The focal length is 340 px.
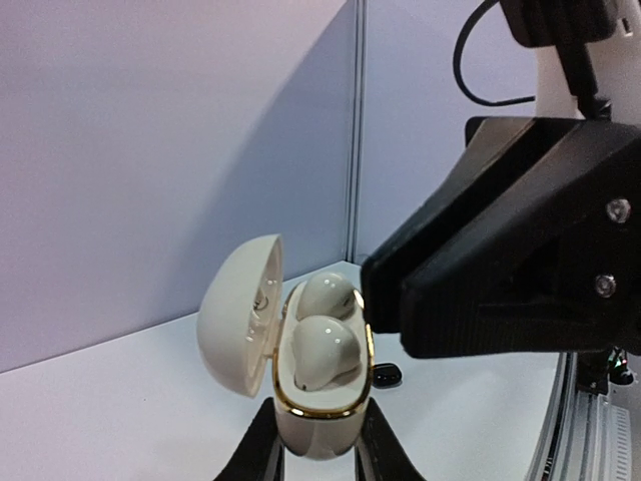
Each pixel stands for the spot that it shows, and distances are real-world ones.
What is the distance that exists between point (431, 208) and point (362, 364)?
0.038 metres

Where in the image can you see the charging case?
(315, 415)

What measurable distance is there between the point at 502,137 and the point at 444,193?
0.099 ft

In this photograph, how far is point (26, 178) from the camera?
41.2 cm

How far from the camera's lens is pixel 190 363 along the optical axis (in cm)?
54.9

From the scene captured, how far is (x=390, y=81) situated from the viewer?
3.054ft

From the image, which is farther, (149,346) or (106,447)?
(149,346)

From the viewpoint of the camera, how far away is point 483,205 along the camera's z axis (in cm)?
7.6

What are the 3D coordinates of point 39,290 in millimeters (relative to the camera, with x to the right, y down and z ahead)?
(-489, 96, 458)

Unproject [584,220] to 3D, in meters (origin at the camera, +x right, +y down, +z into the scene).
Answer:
(0.067, -0.004, 0.068)

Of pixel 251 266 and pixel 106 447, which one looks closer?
pixel 251 266

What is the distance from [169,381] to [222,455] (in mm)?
182

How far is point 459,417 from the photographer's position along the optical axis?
1.434ft

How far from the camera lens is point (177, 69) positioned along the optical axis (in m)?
0.577

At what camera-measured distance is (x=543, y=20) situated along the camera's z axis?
0.071 metres

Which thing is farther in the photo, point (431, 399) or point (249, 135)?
point (249, 135)

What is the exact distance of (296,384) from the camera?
6.8 centimetres

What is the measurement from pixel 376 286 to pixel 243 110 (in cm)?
73.6
